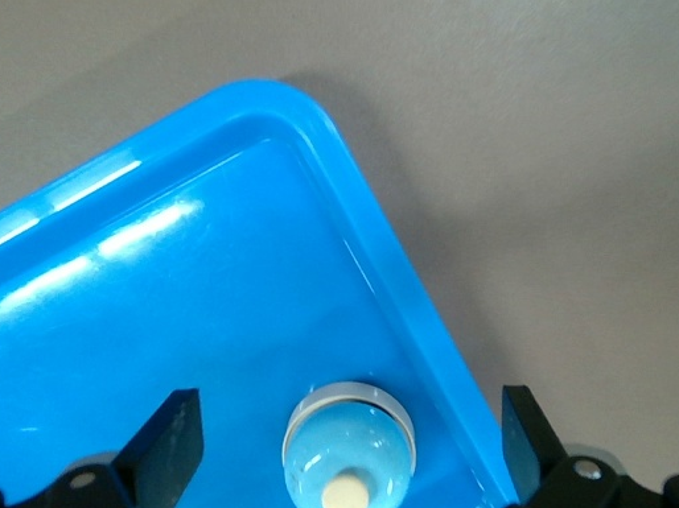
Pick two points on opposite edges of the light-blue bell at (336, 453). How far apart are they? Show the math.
True size ≈ 6.2 cm
Edge pixels: (282, 453), (415, 453)
Size in pixels = 415 − 282 = 133 px
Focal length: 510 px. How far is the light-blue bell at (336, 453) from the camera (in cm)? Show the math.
Distance from the camera = focal length × true size / size in pixels = 510 × 6.2 / 133 = 23.8 cm
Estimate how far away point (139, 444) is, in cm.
11.7
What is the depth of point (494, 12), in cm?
22.7
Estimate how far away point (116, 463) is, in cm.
11.3
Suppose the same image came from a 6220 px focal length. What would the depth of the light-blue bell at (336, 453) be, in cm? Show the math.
Distance from the camera = focal length × true size / size in pixels = 6220 × 6.2 / 133 = 290.0 cm
